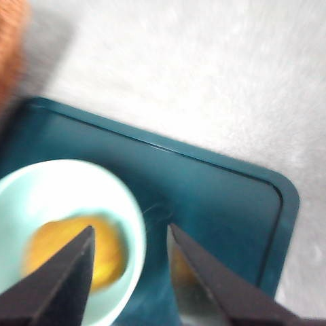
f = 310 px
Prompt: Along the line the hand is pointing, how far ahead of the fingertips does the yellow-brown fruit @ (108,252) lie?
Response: The yellow-brown fruit @ (108,252) is 0.074 meters ahead.

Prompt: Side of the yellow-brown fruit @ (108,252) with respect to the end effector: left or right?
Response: The yellow-brown fruit @ (108,252)? left.

